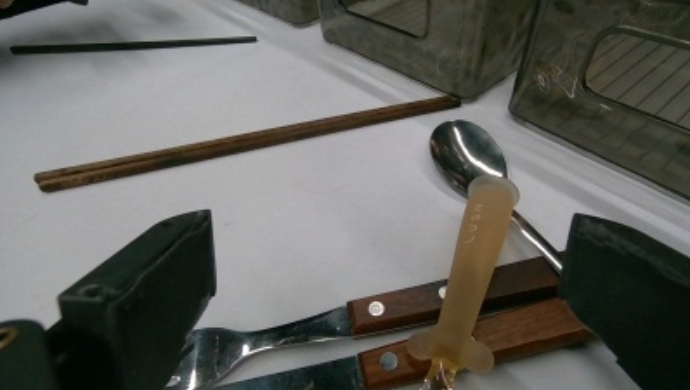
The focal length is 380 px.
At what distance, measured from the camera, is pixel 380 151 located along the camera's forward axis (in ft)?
0.669

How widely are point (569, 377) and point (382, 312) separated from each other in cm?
6.4

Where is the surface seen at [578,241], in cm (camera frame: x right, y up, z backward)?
(5.3, -1.1, -8.4)

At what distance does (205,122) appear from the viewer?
24.4 centimetres

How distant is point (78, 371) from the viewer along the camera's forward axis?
56mm

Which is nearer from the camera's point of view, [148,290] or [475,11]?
[148,290]

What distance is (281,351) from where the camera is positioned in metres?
0.136

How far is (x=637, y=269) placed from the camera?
0.232 feet

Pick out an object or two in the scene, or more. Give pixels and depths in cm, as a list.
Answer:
- pale-handled utensil (475, 266): 13.3 cm
- wood-handled fork (328, 326): 13.8 cm
- spoon (467, 158): 17.6 cm

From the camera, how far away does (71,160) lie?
0.233m

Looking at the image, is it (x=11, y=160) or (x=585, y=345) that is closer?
(x=585, y=345)

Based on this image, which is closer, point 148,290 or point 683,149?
point 148,290

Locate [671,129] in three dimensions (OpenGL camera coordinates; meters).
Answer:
(0.135, 0.027, -0.154)

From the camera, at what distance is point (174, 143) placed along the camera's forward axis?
0.233 meters

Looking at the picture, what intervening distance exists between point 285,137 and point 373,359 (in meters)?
0.137

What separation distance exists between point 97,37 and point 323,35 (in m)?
0.235

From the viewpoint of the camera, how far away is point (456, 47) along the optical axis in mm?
208

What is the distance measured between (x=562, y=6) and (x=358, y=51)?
14.4 cm
